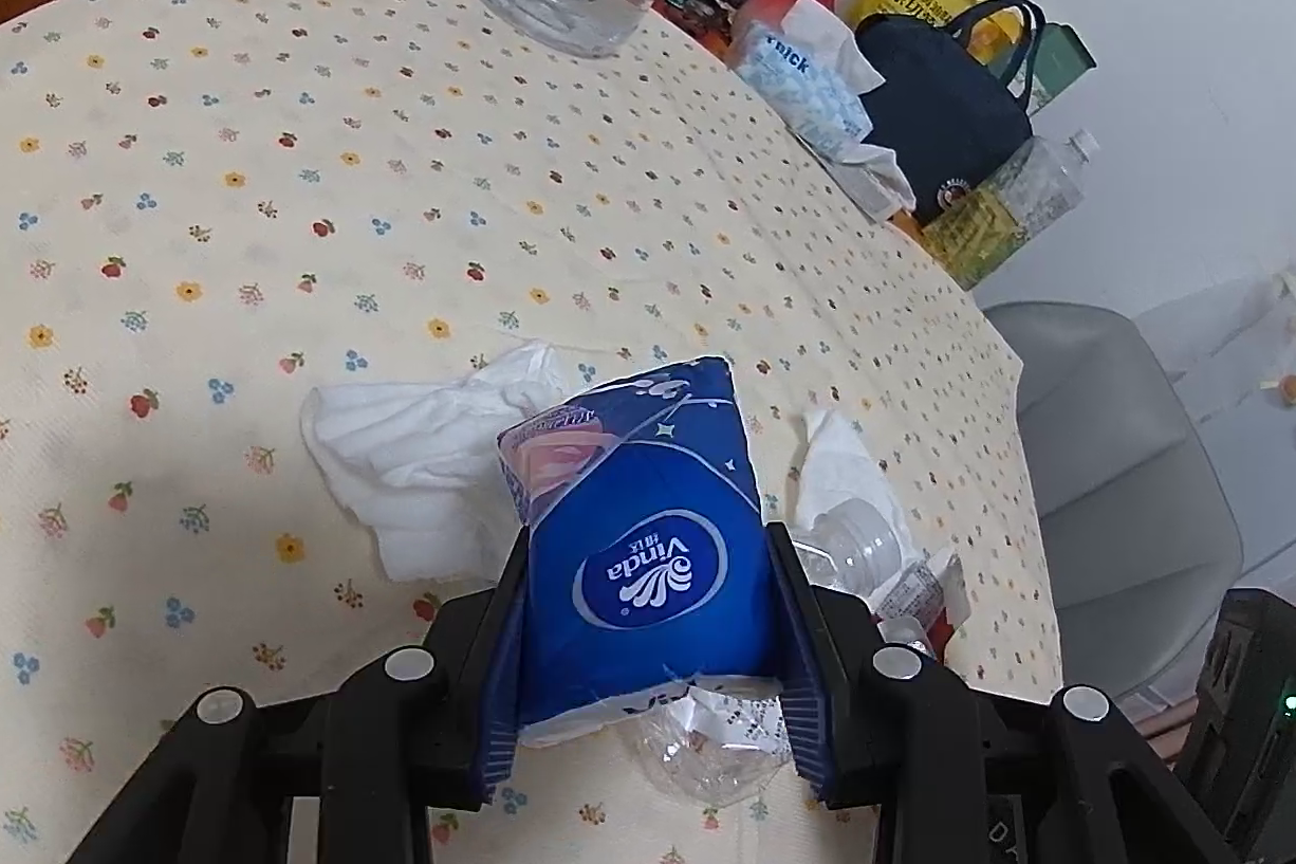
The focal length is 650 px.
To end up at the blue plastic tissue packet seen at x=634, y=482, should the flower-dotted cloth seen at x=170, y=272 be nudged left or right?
right

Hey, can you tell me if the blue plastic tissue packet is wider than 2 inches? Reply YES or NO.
NO

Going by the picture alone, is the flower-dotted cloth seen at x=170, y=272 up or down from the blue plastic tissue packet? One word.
up

